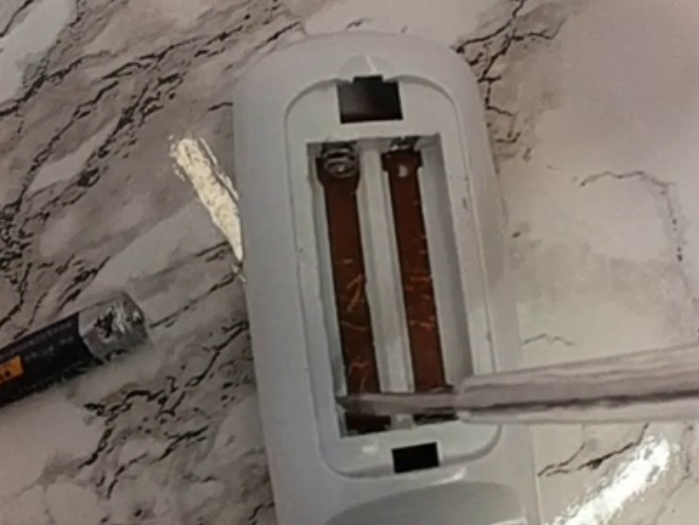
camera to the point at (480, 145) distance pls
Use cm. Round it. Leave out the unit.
10
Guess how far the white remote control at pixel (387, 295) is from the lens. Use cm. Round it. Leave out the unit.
9
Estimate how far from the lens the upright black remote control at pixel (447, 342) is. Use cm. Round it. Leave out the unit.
Not found
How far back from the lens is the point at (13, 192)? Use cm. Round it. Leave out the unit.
11
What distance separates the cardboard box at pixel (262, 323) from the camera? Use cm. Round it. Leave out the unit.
Cardboard box not found
